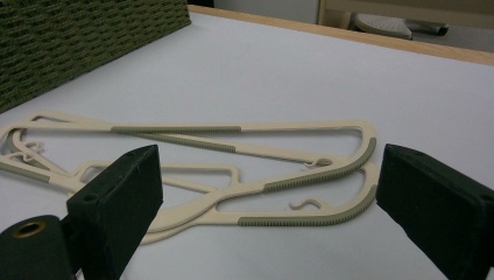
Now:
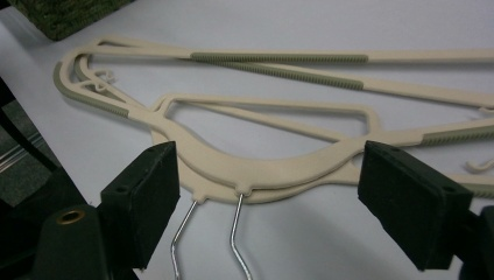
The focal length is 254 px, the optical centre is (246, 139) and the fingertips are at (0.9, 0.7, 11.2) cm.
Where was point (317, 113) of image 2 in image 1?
[199, 172]
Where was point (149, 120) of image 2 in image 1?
[67, 184]
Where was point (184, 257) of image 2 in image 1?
out of view
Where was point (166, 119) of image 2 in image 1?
[81, 182]
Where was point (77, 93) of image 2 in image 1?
[5, 164]
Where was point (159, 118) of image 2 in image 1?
[75, 182]
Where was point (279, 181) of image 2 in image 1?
[158, 226]
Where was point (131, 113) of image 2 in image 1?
[51, 179]
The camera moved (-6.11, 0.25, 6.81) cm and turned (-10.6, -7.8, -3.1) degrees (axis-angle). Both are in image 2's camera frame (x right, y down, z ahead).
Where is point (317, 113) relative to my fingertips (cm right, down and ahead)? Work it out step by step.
In image 1: (199, 172)
Lens distortion: small
Without the rotation = (199, 172) rotated by (10.6, 7.8, 3.1) degrees = (234, 123)
Shift in x = 234 - 317 = -83 px
Pixels from centre = 234 - 246 = -12 px
Depth = (focal length × move right - pixels from centre × move ahead) / shift = (254 × (-6.11) - (-12) × 6.81) / (-83) = (-1551.94 - (-81.72)) / (-83) = -1470.22 / (-83) = 17.7 cm
Right of the camera = (x - centre x) × depth / focal length = (317 - 246) × 17.7 / 254 = 4.9 cm
Down from the camera = (y - centre y) × depth / focal length = (113 - 139) × 17.7 / 254 = -1.8 cm
Offset = (right, down, depth) - fingertips = (4.9, -1.8, 17.7) - (0.9, 0.7, 11.2) = (4.0, -2.5, 6.5) cm
Would closing now pinch that exact spot? no
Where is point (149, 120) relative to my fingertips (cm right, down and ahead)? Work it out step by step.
In image 1: (67, 184)
Lens distortion: small
Without the rotation = (67, 184) rotated by (10.6, 7.8, 3.1) degrees = (115, 127)
Shift in x = 115 - 149 = -34 px
Pixels from centre = 115 - 246 = -131 px
Depth = (focal length × move right - pixels from centre × move ahead) / shift = (254 × (-6.11) - (-131) × 6.81) / (-34) = (-1551.94 - (-892.11)) / (-34) = -659.83 / (-34) = 19.4 cm
Right of the camera = (x - centre x) × depth / focal length = (149 - 246) × 19.4 / 254 = -7.4 cm
Down from the camera = (y - centre y) × depth / focal length = (120 - 139) × 19.4 / 254 = -1.5 cm
Offset = (right, down, depth) - fingertips = (-7.4, -1.5, 19.4) - (0.9, 0.7, 11.2) = (-8.3, -2.2, 8.2) cm
Would closing now pinch that exact spot? no
